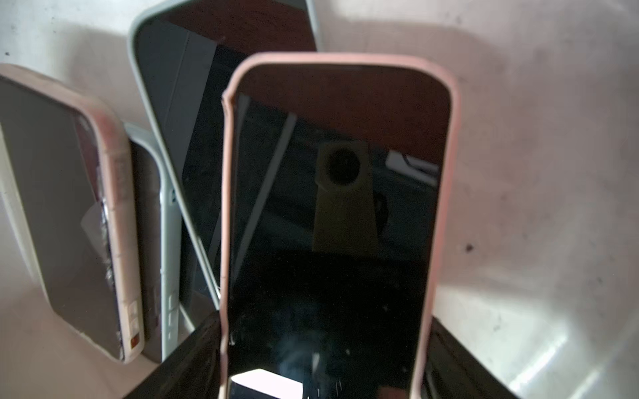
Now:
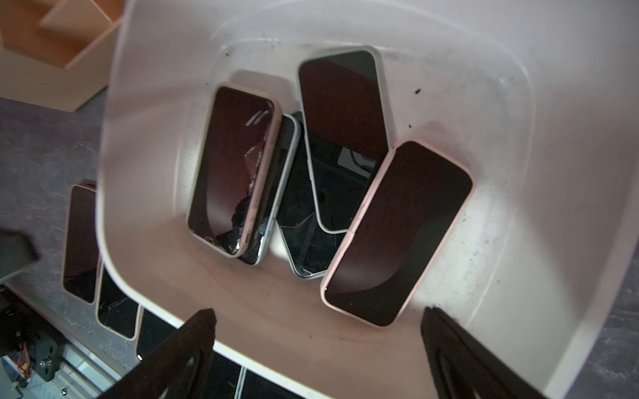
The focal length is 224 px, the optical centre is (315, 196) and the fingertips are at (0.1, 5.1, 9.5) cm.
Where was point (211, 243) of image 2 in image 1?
[90, 340]
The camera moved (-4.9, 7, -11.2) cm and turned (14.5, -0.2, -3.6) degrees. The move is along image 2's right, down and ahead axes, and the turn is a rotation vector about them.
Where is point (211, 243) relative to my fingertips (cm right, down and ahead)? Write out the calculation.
Match in image 1: (90, 340)
Lens distortion: small
Without the rotation = (90, 340) rotated by (-14.5, 0.2, 3.6) degrees = (29, 417)
Parallax in x = 29 - 211 = -182 px
Pixels from centre = 29 - 315 = -286 px
Depth = (focal length * move right - pixels from centre * move ahead) / parallax = (224 * (-4.9) - (-286) * (-11.2)) / (-182) = (-1097.6 - 3203.2) / (-182) = -4300.8 / (-182) = 23.6 cm
Right of the camera ~ -11.0 cm
Down from the camera ~ 4.6 cm
From the fingertips = (right, down, depth) - fingertips = (-11.0, 4.6, 23.6) - (0.1, 5.1, 9.5) = (-11.1, -0.5, 14.1) cm
Between the fingers? no
